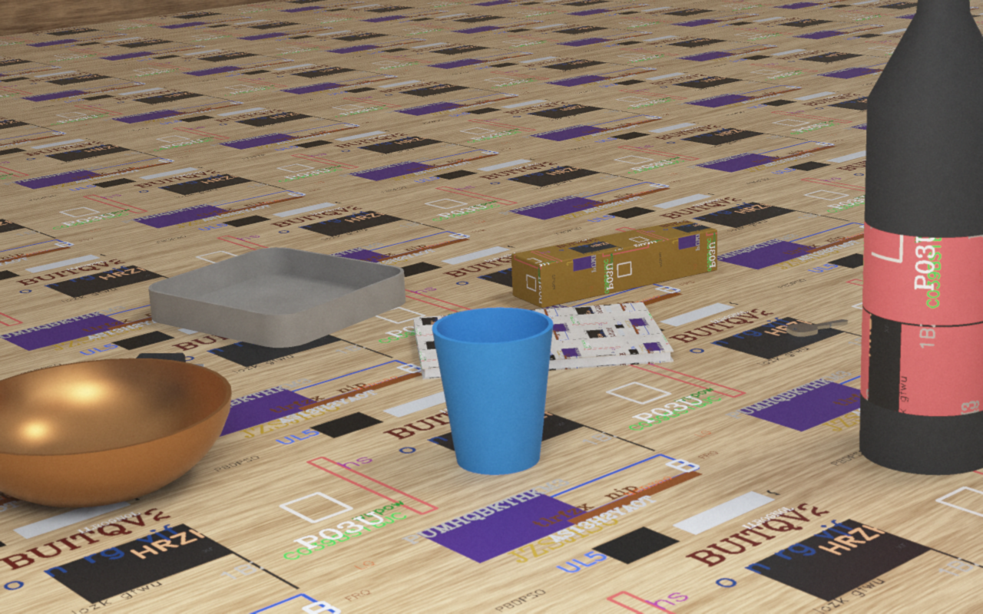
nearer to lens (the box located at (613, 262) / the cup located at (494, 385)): cup
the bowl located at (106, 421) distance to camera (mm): 1182
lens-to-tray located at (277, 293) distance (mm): 1525
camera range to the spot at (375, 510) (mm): 1061
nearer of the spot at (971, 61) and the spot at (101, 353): spot at (971, 61)
